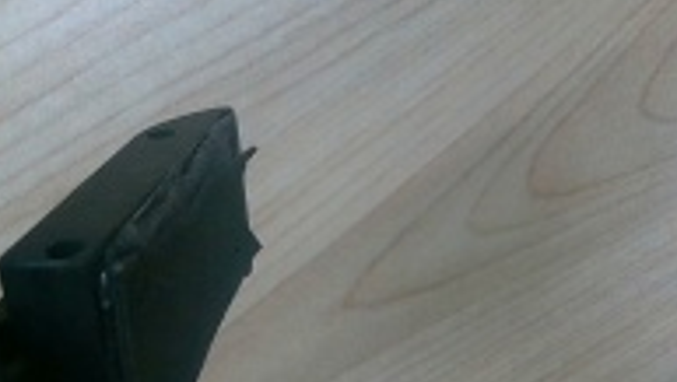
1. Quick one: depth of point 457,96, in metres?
About 0.16 metres from the camera.
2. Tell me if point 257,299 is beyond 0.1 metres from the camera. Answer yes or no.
Yes
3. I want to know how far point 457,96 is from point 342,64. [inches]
Straight line: 1 inch.
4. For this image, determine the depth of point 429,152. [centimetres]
Somewhere near 16 centimetres.
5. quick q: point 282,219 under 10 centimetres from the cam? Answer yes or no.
No
